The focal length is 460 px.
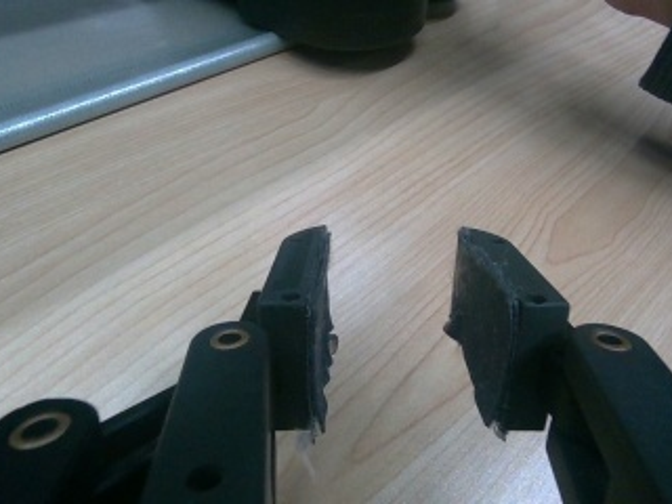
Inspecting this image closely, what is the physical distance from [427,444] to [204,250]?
102mm

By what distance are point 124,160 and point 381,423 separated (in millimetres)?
149

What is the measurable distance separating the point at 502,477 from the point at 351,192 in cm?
11.9

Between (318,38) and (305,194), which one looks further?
(318,38)

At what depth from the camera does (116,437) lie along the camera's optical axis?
6.5 centimetres

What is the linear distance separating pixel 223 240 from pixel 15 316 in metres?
0.070

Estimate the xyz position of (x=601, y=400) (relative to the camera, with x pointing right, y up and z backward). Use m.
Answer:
(0.036, -0.020, -0.059)

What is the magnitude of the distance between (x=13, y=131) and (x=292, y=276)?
169mm

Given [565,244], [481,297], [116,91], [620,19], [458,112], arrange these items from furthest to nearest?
[620,19], [458,112], [116,91], [565,244], [481,297]

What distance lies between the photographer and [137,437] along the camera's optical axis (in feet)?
0.220

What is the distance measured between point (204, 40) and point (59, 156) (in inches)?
3.92

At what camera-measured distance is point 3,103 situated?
0.672 ft

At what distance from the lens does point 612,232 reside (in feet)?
0.636

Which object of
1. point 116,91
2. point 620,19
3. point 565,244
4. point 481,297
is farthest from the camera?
point 620,19

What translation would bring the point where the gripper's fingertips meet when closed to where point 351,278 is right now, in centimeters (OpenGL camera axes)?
(-0.7, -0.2, -5.6)

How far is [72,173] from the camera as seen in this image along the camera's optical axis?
0.619 ft

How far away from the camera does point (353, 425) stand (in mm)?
137

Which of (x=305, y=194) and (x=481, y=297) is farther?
(x=305, y=194)

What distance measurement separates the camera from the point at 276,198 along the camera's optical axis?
0.189 m

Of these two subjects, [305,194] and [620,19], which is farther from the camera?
[620,19]

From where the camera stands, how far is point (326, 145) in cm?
21.1

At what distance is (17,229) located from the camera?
17.0cm

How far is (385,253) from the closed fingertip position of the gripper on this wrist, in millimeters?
65

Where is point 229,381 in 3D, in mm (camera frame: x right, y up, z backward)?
(-15, -18, -64)

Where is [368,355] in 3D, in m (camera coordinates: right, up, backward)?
(0.011, -0.034, -0.151)

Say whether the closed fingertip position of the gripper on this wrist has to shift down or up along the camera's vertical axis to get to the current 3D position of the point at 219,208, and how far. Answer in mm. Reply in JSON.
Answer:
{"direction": "up", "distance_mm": 25}

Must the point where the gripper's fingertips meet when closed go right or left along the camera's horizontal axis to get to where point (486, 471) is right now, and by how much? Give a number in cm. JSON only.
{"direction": "right", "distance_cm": 3.1}
